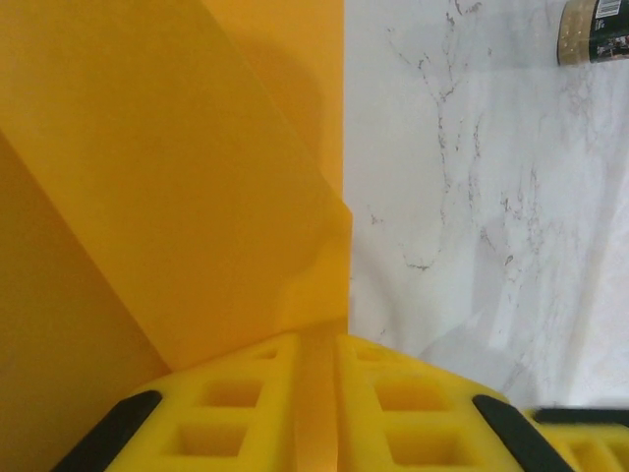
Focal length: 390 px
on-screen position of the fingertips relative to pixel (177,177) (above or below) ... Below.
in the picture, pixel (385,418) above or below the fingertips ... Below.
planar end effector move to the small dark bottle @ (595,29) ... 0.156 meters right, 0.067 meters up.
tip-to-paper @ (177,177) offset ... 0.022 meters left, 0.051 meters up, 0.012 meters back.
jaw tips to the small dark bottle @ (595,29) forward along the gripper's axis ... 0.180 meters.
